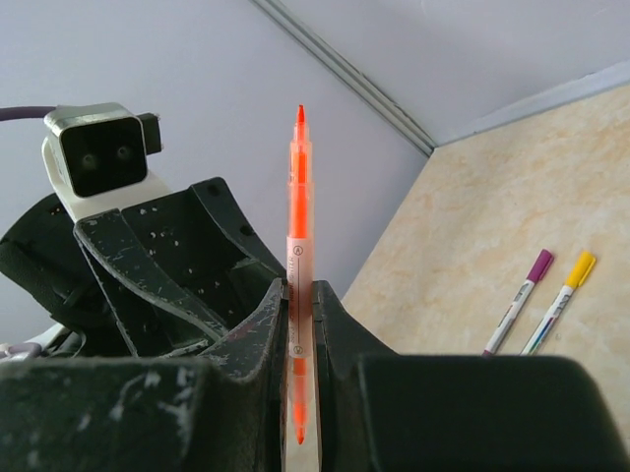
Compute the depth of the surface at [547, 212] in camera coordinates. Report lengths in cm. 48
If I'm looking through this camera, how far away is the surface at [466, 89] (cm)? 74
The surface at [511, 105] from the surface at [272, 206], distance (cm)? 50
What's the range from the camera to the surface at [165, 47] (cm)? 77
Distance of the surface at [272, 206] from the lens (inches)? 33
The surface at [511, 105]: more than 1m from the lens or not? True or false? False
